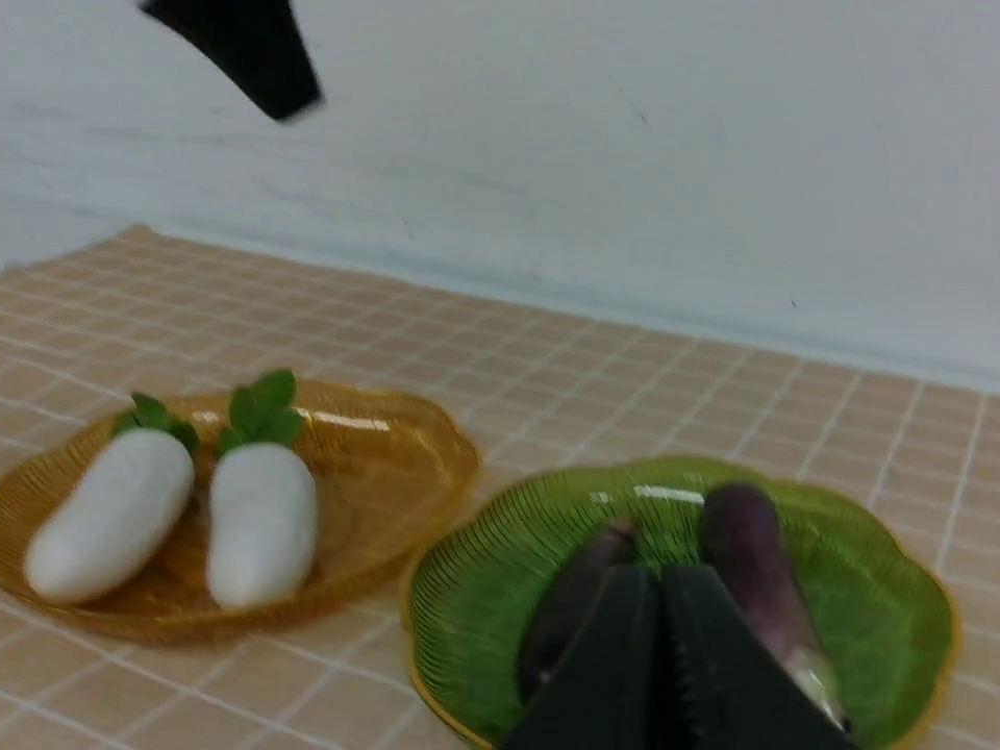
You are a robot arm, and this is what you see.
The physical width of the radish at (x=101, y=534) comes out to 0.052 metres.
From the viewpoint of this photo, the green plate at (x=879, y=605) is 0.458 metres away.
